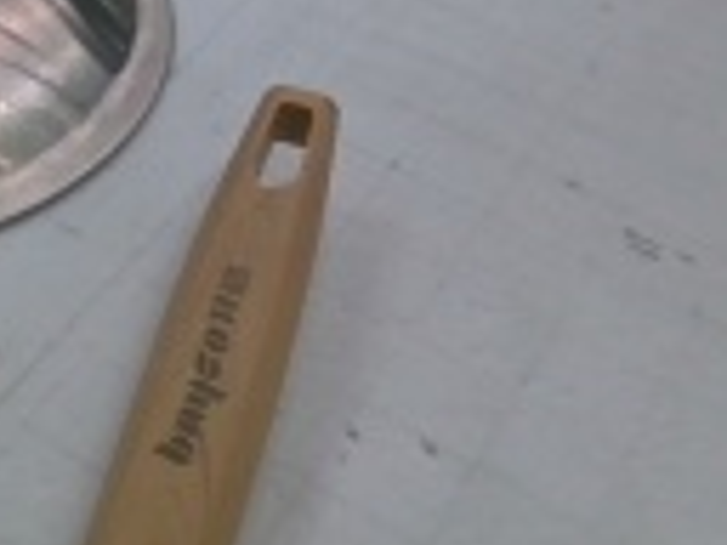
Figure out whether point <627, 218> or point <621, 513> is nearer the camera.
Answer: point <621, 513>
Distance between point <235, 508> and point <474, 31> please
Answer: 6.2 inches
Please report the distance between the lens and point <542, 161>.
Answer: 11.2 inches
